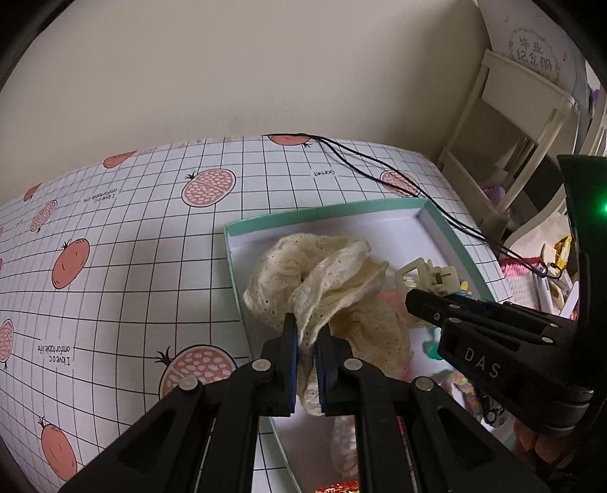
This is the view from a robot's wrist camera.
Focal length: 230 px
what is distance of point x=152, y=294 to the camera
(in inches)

6.7 inches.

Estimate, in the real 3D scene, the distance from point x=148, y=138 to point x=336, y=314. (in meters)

0.417 meters.

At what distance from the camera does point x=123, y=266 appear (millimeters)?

178 millimeters.

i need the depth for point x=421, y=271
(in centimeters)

15.9 centimeters.

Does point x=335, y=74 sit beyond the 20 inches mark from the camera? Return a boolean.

False

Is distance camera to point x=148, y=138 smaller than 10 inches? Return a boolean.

False

